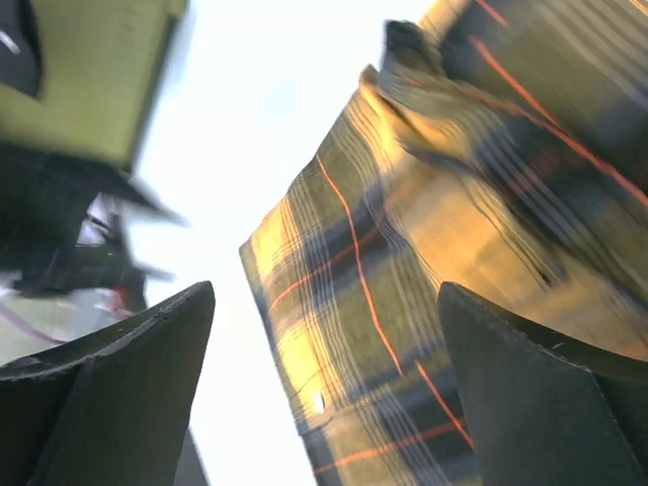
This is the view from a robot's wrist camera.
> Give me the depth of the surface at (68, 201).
23.6 centimetres
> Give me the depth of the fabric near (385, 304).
23.5 centimetres
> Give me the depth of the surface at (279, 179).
34.1 centimetres
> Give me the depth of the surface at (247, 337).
37.5 centimetres
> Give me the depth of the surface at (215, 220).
41.7 centimetres
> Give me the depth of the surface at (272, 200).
34.7 centimetres
